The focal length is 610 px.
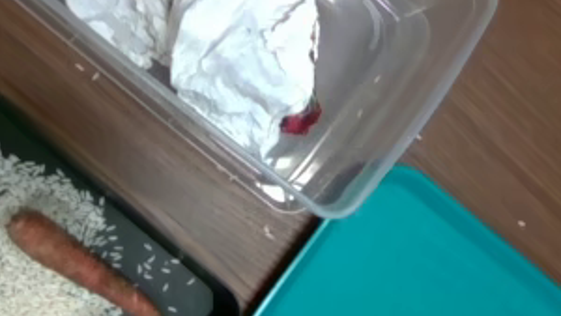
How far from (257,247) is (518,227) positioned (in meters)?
0.226

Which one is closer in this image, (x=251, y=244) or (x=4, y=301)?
(x=4, y=301)

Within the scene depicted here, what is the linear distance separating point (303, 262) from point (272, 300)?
0.036 m

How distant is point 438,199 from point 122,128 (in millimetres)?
246

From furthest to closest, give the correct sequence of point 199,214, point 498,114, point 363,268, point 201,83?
point 498,114 → point 363,268 → point 199,214 → point 201,83

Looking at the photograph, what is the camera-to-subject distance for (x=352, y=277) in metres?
0.467

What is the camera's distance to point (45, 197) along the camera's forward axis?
0.397 m

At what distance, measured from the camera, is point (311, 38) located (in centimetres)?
40.1

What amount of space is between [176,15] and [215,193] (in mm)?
130

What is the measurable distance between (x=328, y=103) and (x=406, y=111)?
0.081 meters

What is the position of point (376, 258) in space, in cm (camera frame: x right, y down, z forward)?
(7.3, 7.8, 47.3)

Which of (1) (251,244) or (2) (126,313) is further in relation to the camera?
(1) (251,244)

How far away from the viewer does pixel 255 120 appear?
1.340 feet

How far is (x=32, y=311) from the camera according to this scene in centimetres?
39.4

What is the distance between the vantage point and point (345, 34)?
46.1cm

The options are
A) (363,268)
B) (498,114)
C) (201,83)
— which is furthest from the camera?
(498,114)

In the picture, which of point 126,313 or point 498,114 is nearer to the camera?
point 126,313

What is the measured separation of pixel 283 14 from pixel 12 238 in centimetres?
22.5

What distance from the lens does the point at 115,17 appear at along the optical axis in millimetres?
396

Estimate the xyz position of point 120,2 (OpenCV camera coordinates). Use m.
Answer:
(-0.106, -0.102, 0.395)

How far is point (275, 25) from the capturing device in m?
0.392

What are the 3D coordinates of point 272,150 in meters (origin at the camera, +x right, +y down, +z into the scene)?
(-0.007, -0.005, 0.431)

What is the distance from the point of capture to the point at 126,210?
16.34 inches
